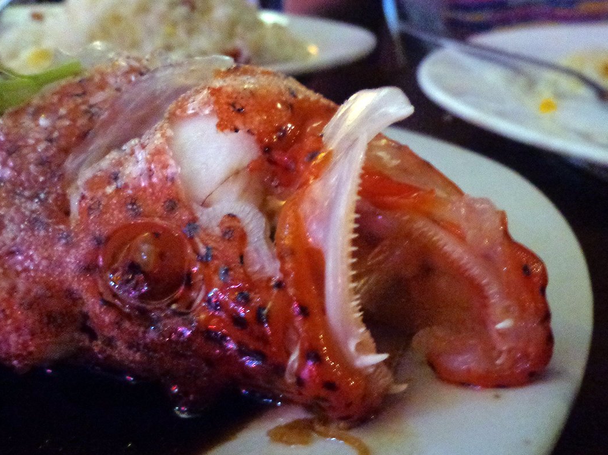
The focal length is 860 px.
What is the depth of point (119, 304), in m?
0.19
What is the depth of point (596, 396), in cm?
22.0
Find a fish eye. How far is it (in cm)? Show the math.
Pixel: (149, 266)
Edge pixels: (103, 247), (196, 285)
Apparent span = sqrt((196 - 103)^2 + (285 - 247)^2) = 100 px
Physical span ≈ 2.1 cm
Depth = focal length * physical span / apparent span = 860 * 2.1 / 100 = 18.1 cm
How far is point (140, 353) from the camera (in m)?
0.19
